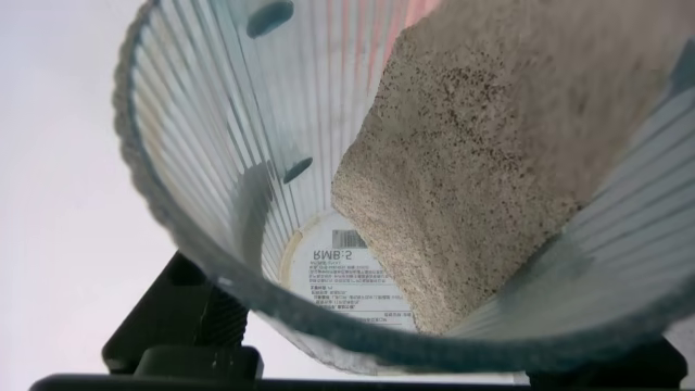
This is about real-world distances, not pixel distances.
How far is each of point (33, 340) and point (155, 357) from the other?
36.9 cm

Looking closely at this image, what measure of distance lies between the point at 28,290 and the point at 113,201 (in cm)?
11.0

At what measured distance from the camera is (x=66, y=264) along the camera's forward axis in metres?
0.32

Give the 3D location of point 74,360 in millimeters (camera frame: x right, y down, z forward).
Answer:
(-244, 152, 318)

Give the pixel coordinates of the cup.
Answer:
[217,162]

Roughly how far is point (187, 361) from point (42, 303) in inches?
14.09

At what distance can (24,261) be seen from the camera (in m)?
0.31

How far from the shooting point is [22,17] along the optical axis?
0.985ft

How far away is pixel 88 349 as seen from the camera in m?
0.32

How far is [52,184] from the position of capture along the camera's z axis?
0.31 meters

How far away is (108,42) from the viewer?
30.7cm

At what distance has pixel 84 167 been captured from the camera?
1.028ft

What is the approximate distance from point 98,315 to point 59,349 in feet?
0.15

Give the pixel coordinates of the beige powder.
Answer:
(500, 162)

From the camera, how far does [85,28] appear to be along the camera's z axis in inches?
11.96

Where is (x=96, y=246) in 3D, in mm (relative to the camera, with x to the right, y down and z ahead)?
(-223, 47, 317)
